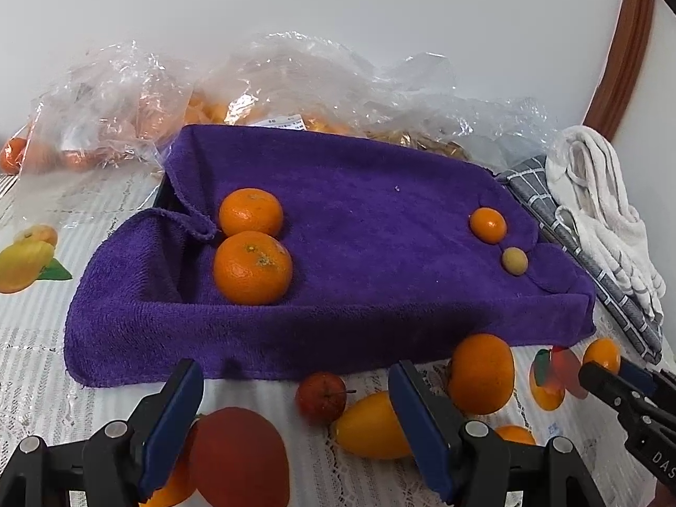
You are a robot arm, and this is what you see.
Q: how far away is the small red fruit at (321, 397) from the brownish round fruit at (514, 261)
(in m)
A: ~0.209 metres
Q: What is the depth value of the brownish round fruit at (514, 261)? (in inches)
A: Maybe 8.9 inches.
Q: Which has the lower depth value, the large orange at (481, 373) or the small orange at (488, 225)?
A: The large orange is in front.
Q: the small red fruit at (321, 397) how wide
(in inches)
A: Roughly 0.9 inches.
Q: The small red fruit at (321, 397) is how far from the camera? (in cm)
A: 12.8 centimetres, roughly.
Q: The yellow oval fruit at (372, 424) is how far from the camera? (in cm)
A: 11.8 centimetres or so.
